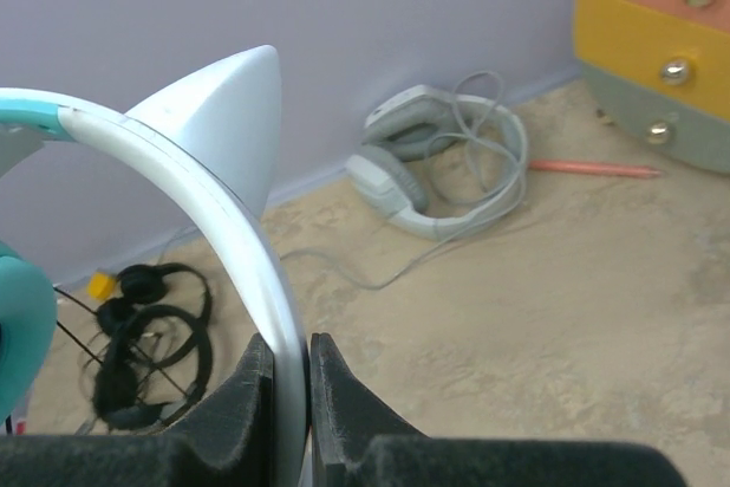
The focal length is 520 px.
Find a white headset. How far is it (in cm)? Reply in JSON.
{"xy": [430, 117], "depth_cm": 61.3}
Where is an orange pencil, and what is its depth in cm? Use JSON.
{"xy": [590, 168], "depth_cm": 56.2}
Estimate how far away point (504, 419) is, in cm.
50.5
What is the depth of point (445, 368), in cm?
55.4
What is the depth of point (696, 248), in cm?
48.7
